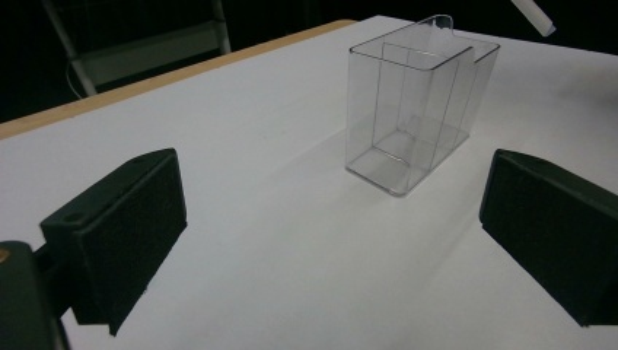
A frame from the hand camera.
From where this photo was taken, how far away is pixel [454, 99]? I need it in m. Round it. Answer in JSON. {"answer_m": 0.23}
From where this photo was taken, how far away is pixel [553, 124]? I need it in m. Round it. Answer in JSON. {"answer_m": 0.32}
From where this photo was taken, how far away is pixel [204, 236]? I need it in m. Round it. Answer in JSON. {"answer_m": 0.23}
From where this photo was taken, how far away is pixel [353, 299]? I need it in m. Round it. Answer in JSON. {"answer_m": 0.18}
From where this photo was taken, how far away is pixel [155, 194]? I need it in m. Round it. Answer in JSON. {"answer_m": 0.08}
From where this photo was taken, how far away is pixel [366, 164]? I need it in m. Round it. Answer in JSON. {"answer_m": 0.26}
